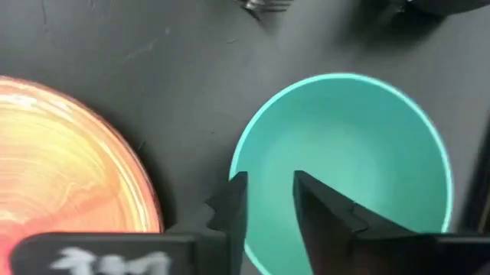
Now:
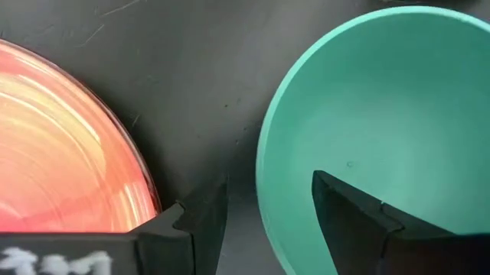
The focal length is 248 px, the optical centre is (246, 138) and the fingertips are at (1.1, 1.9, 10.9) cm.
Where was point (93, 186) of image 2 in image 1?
[106, 193]
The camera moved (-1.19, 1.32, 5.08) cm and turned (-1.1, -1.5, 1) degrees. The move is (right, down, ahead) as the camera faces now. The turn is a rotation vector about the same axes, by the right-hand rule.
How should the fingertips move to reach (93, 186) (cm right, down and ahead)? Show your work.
In image 1: (106, 193)
Lens distortion: small
Without the rotation = (106, 193) rotated by (1.1, 1.5, -1) degrees = (116, 190)
Shift in x = 116 - 93 = 23 px
Pixels from centre = 116 - 246 = -130 px
Depth = (focal length * move right - pixels from centre * move ahead) / shift = (248 * (-1.19) - (-130) * 5.08) / 23 = (-295.12 - (-660.4)) / 23 = 365.28 / 23 = 15.9 cm
Right of the camera = (x - centre x) * depth / focal length = (93 - 246) * 15.9 / 248 = -9.8 cm
Down from the camera = (y - centre y) * depth / focal length = (186 - 138) * 15.9 / 248 = 3.1 cm
From the fingertips = (right, down, depth) - fingertips = (-9.8, 3.1, 15.9) - (1.1, 1.9, 10.9) = (-10.9, 1.2, 5.0) cm
Would the fingertips close on that exact spot? no
